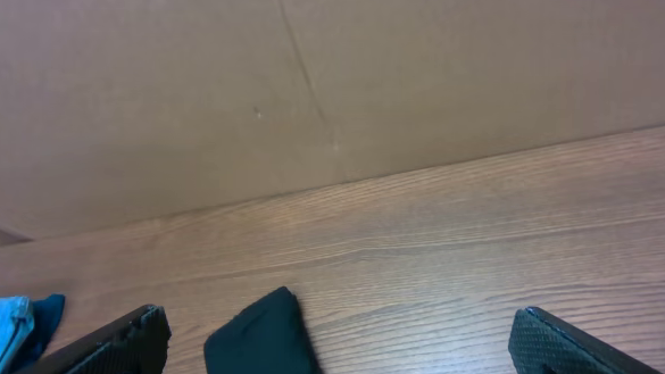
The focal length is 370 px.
Between the black T-shirt at 263,346 and pixel 392,365, the distance is 196 mm.
In camera coordinates, the black T-shirt at 263,346 has a depth of 560 mm.
As the crow flies, pixel 222,306 to pixel 101,60 is 436 mm.
From where the picture was taken, pixel 222,306 is about 662 mm away.
The vector from pixel 443,194 to pixel 66,213 has a length of 827 mm.
